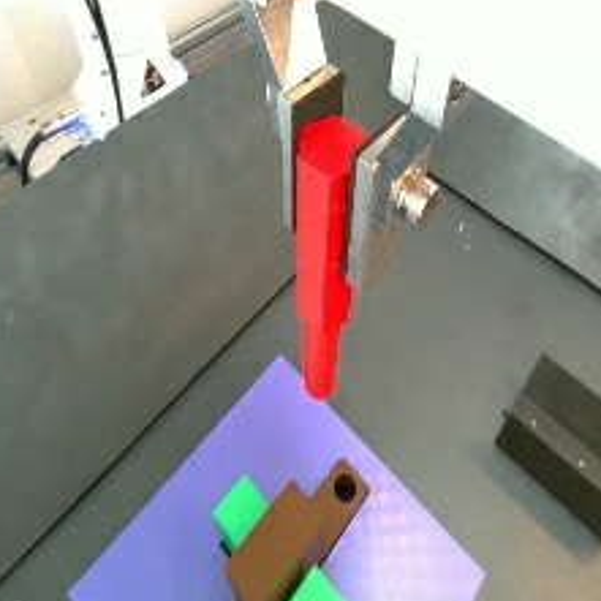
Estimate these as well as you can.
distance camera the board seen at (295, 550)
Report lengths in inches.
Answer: 10.1 inches.
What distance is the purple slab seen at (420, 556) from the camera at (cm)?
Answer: 32.9 centimeters.
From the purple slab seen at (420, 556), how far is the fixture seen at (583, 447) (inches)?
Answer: 8.6 inches.
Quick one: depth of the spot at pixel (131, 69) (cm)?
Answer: 54.6 centimeters.
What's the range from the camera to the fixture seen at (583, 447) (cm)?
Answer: 42.0 centimeters.
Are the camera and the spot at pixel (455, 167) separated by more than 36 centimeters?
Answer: Yep.
